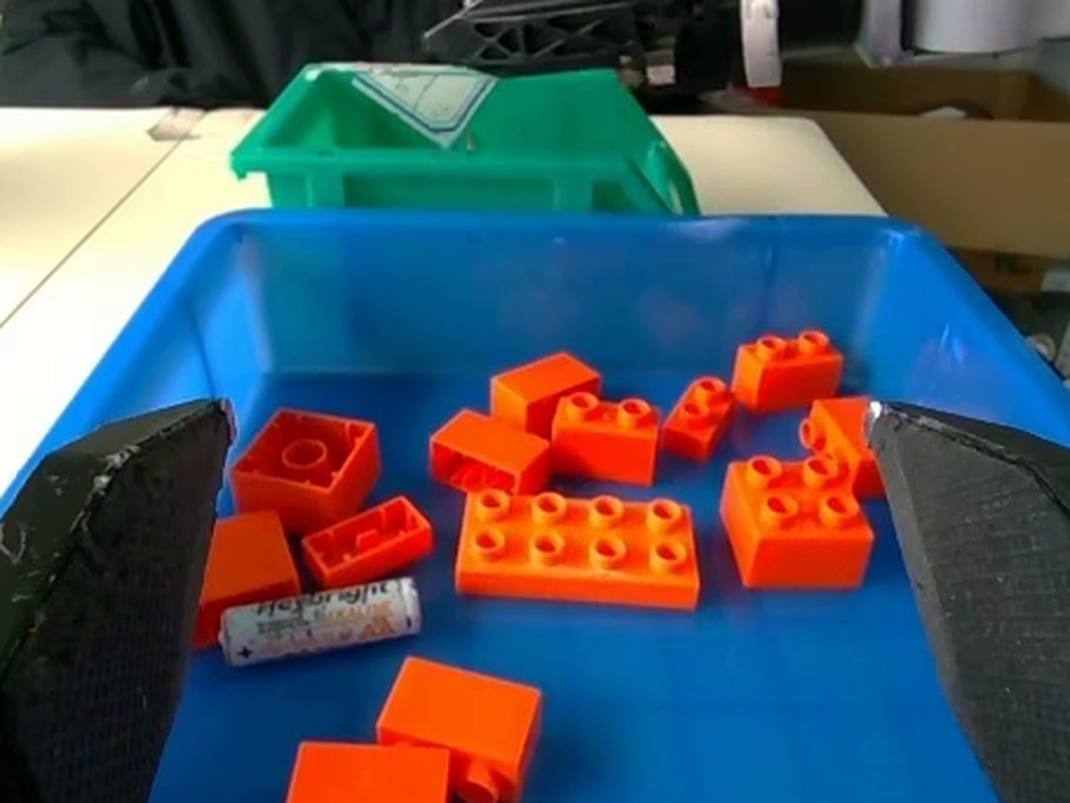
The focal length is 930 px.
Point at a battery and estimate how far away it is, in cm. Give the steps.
Pixel: (369, 613)
Edges: (222, 639), (419, 604)
Apparent size = sqrt((419 - 222)^2 + (639 - 604)^2) = 200 px
True size ≈ 4.6 cm
Depth = focal length * true size / apparent size = 930 * 4.6 / 200 = 21.4 cm
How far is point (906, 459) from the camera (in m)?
0.092
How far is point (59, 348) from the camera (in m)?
0.358
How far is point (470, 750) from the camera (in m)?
0.183
